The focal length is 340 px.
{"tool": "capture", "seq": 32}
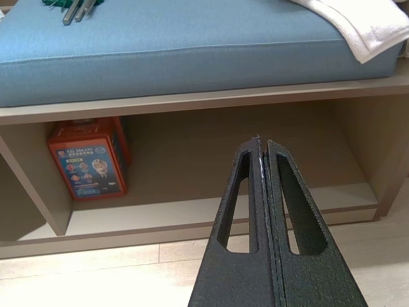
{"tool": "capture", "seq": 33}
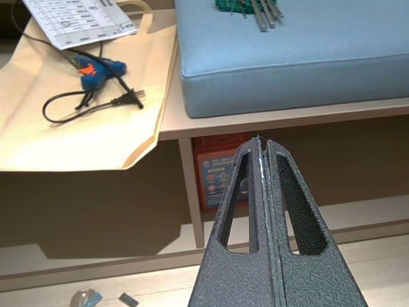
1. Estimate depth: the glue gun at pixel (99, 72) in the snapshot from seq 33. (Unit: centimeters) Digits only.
61.5
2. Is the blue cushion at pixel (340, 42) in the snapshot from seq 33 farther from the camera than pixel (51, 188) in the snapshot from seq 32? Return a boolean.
False
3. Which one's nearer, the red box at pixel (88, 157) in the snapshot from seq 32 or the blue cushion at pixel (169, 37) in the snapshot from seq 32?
blue cushion
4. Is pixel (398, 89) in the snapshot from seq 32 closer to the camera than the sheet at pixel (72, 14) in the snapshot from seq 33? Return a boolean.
True
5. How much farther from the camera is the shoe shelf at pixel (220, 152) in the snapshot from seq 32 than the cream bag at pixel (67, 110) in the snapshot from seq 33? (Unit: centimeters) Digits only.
37.5
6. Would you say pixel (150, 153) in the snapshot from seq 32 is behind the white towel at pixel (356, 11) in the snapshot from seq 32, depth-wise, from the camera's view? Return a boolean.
True
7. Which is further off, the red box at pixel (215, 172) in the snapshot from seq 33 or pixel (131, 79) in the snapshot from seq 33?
red box at pixel (215, 172) in the snapshot from seq 33
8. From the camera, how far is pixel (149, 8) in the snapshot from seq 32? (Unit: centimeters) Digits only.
62.9
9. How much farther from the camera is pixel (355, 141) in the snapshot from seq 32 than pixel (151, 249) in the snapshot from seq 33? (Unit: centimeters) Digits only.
13.1
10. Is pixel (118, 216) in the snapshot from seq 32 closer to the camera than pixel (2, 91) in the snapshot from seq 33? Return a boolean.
False
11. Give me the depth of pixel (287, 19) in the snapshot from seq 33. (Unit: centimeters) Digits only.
57.4
